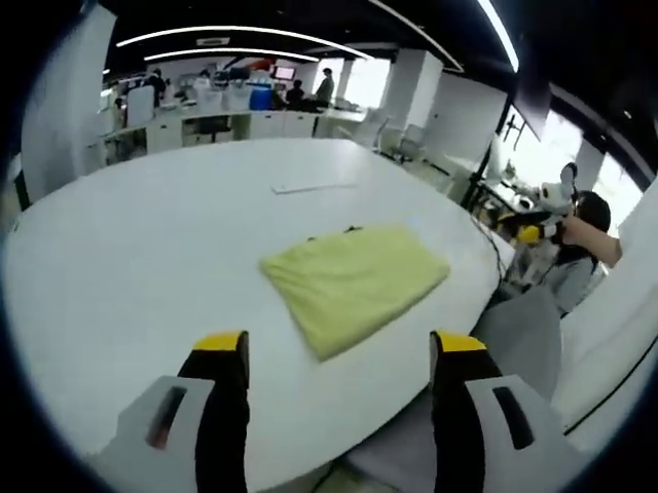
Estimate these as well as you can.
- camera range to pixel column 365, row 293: 365 mm
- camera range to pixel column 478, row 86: 3195 mm
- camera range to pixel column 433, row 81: 3362 mm
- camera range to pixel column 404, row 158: 3599 mm
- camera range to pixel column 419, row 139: 3458 mm
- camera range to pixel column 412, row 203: 742 mm
